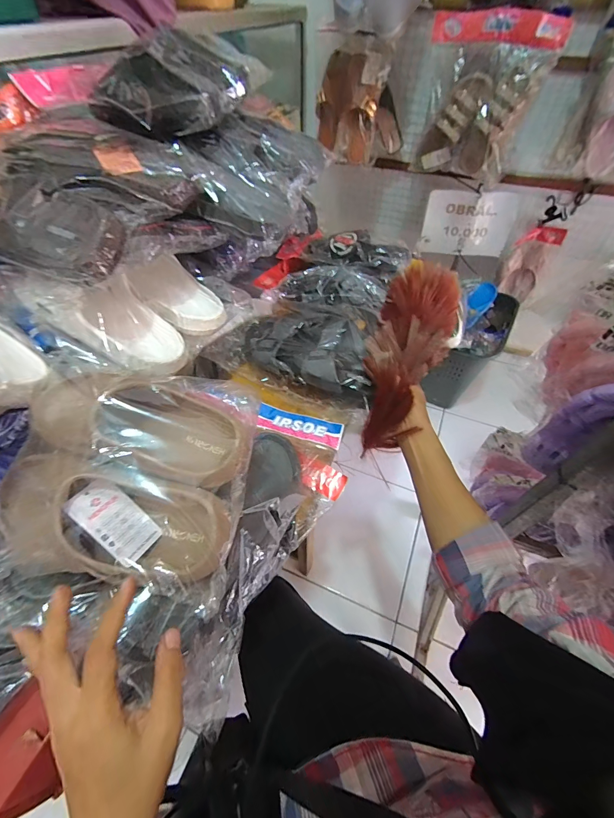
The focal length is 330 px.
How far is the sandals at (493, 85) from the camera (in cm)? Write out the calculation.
Edges: (511, 7), (483, 184)
Actual span ≈ 49.3 cm
Apparent span = sqrt((511 - 483)^2 + (184 - 7)^2) = 179 px
Depth = focal length * actual span / apparent span = 330 * 49.3 / 179 = 90.9 cm
